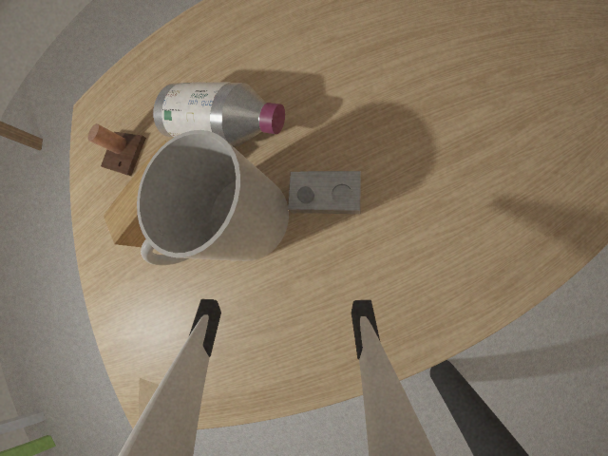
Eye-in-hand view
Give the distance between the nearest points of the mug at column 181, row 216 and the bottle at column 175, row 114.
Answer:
2.5 centimetres
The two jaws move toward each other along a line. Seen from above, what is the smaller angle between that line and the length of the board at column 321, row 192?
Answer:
4°
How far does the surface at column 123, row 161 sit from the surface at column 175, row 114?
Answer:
14.5 centimetres
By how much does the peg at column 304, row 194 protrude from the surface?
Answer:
0.7 centimetres
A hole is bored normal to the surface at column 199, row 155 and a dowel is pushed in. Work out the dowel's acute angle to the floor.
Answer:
0°
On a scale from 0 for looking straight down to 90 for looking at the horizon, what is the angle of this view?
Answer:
14°
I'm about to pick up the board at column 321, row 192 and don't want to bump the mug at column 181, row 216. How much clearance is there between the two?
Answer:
0.4 centimetres
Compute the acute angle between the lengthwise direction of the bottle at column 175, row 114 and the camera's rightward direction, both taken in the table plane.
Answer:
17°
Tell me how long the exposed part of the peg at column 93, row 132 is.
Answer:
5.5 centimetres
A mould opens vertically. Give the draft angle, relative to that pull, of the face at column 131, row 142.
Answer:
90°
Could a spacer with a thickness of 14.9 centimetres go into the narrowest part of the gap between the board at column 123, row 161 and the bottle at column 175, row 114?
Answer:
no
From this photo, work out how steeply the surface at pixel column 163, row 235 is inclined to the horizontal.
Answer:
90°
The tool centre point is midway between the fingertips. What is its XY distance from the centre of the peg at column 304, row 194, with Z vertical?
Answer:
8.2 centimetres
